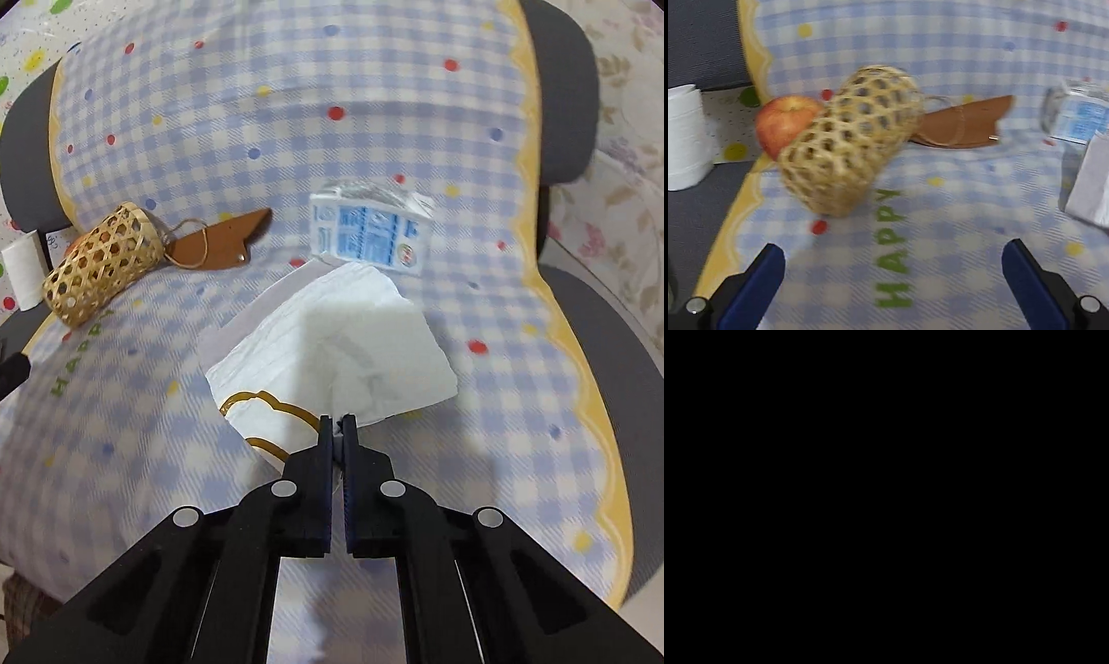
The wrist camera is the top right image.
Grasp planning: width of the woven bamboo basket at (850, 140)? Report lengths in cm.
about 7.0 cm
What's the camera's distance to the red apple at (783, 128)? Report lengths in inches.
about 10.1 in
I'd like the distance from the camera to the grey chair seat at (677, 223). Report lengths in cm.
about 21.6 cm
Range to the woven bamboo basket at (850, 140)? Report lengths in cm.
about 20.6 cm
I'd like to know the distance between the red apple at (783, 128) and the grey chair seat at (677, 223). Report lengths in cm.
about 14.6 cm
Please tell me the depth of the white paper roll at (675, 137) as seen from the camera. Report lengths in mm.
about 228 mm
